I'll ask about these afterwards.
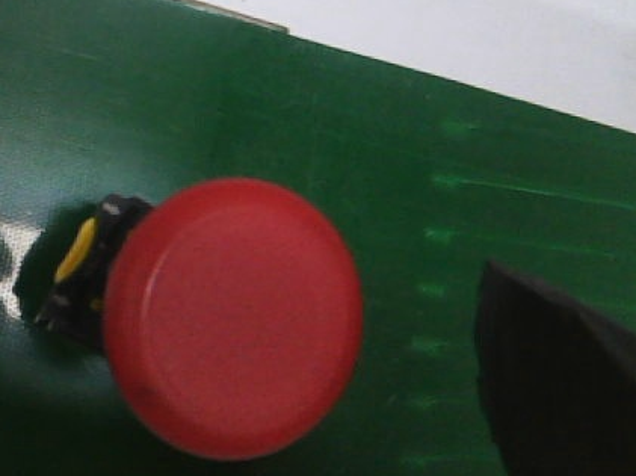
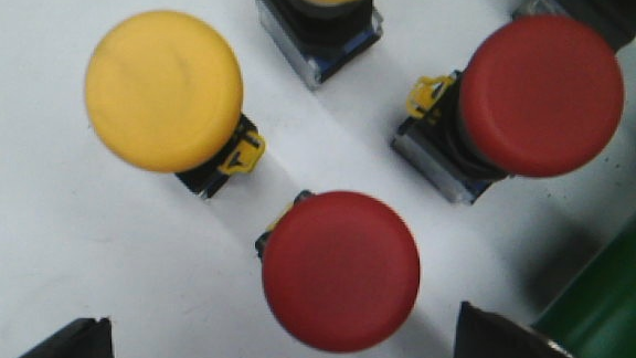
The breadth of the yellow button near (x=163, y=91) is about 3.7 centimetres.
